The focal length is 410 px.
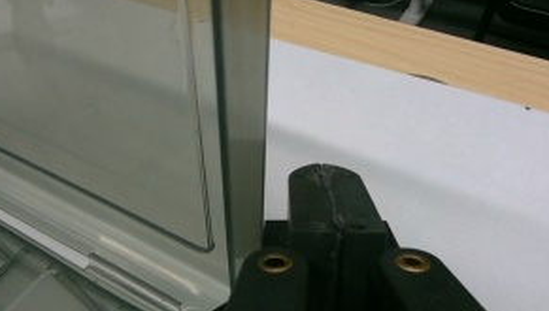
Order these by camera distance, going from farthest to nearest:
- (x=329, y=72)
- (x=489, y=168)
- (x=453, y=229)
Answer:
(x=329, y=72), (x=489, y=168), (x=453, y=229)

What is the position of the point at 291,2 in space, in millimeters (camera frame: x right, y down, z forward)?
(14, -124, 338)

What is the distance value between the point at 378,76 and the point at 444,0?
161.2 cm

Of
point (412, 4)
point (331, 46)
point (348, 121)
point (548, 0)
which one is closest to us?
point (348, 121)

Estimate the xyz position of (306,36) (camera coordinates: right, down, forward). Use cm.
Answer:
(2.4, -8.7, 30.6)

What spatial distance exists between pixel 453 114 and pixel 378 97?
39mm

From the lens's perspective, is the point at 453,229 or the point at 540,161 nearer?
the point at 453,229

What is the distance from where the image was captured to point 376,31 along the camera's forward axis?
31.1cm

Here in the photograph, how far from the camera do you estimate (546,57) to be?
1.347 metres

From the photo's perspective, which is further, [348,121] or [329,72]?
[329,72]

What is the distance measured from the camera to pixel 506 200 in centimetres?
17.3

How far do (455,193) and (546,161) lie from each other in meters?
0.051

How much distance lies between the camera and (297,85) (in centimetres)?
22.8

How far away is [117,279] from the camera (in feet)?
0.314

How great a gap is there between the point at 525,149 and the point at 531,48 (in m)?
1.413

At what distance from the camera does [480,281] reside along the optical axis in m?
0.149

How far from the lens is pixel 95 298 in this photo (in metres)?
0.123

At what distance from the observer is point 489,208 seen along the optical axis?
6.72 inches

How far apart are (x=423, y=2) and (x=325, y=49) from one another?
136.6cm

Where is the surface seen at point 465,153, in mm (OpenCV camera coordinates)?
(90, -1, 192)

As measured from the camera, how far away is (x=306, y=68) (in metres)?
0.238

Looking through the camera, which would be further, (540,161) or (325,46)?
(325,46)

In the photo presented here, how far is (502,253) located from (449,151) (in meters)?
0.054
